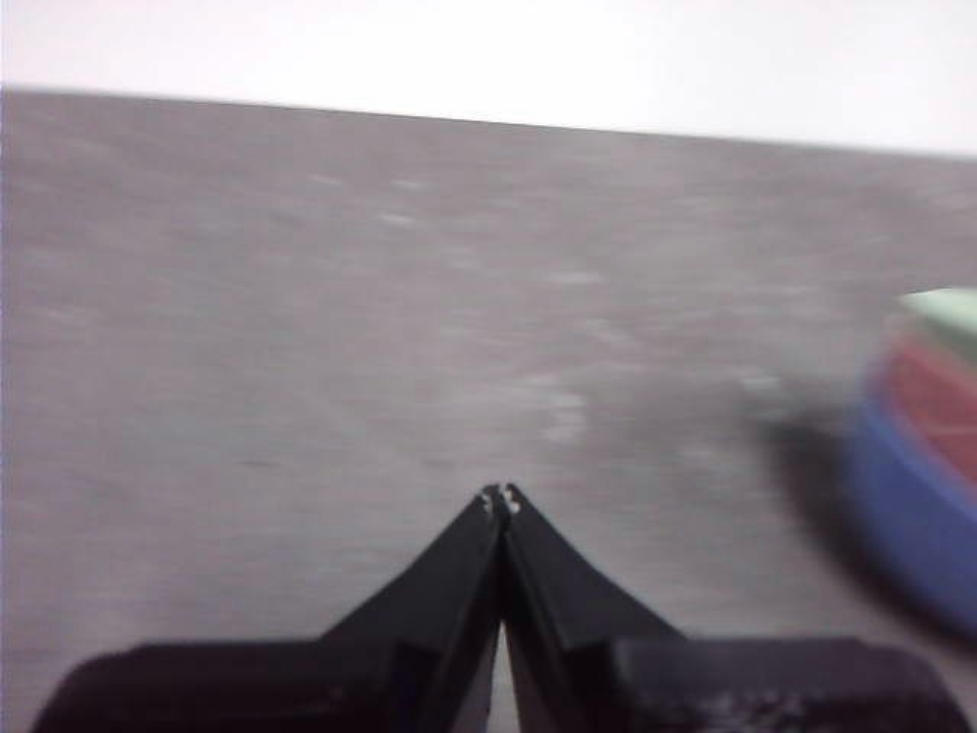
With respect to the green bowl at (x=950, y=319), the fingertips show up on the left side of the frame.
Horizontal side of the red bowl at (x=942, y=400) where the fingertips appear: left
